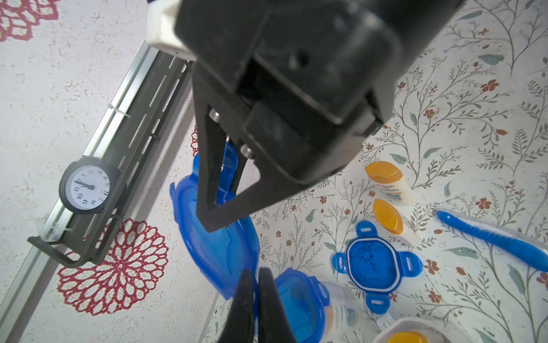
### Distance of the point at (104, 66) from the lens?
15 inches.

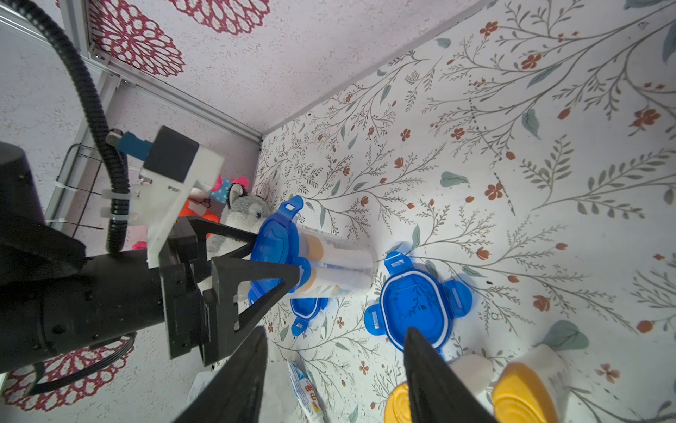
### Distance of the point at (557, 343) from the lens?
7 inches.

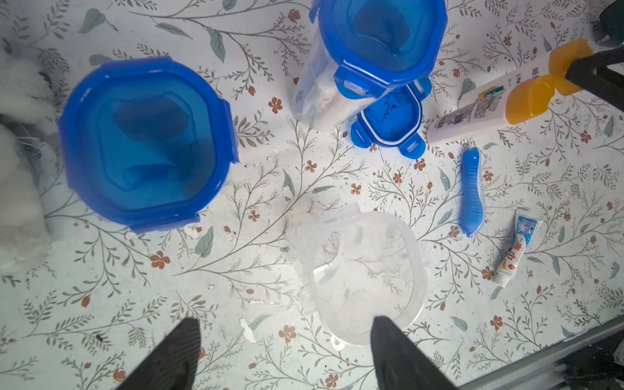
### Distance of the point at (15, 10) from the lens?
9 inches.

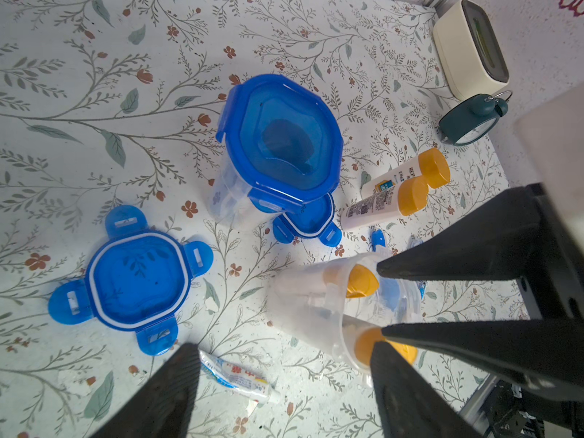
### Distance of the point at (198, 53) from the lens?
12 inches.

